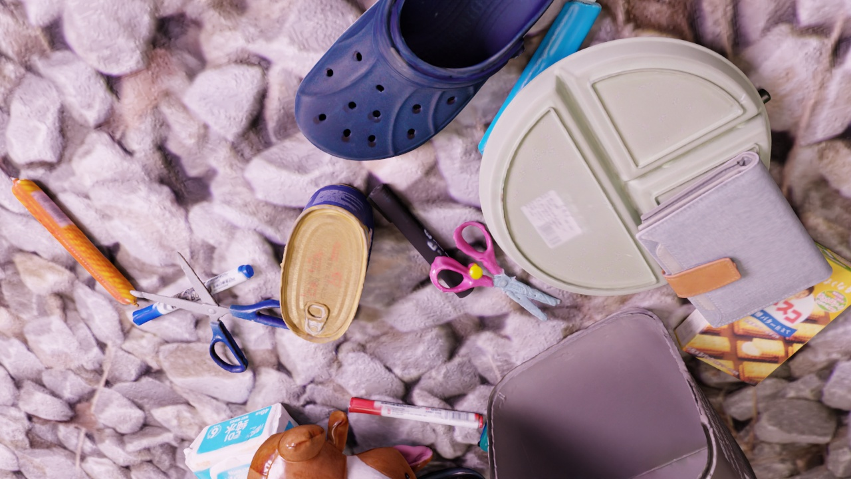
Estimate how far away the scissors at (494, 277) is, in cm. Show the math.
Edges: (457, 227), (555, 306)
True size across the line of sight ≈ 11.5 cm
Size in pixels = √((555 − 457)² + (306 − 227)²) = 126 px
Focal length ≈ 610 px
Depth = focal length × true size ÷ size in pixels = 610 × 11.5 ÷ 126 = 55.7 cm
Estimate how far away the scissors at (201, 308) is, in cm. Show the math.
Edges: (134, 289), (234, 372)
True size across the line of sight ≈ 12.9 cm
Size in pixels = √((234 − 134)² + (372 − 289)²) = 130 px
Depth = focal length × true size ÷ size in pixels = 610 × 12.9 ÷ 130 = 60.5 cm
